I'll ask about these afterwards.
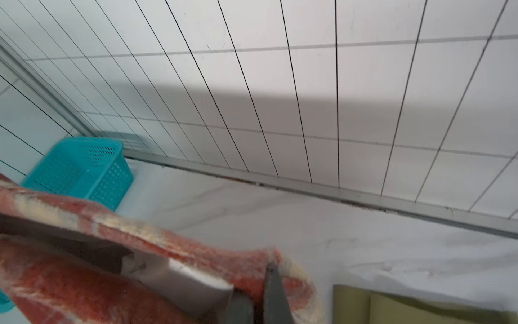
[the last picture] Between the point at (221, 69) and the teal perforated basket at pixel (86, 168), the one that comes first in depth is the point at (221, 69).
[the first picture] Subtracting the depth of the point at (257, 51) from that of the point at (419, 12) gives -3.6 in.
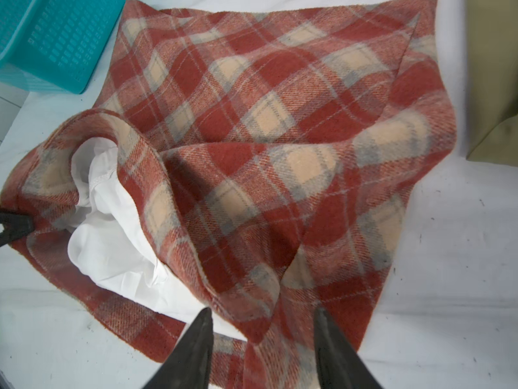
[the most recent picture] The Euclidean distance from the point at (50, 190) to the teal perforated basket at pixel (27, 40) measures 9.5 in.
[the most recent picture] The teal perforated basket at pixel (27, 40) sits 11.9 in from the camera.
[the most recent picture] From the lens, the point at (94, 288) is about 8.8 in away.
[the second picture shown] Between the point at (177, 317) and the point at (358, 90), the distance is 9.6 in.
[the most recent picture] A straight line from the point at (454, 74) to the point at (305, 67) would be 5.3 in long.
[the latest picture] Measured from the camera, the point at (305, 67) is 8.1 in away.
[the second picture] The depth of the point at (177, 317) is 7.4 in.
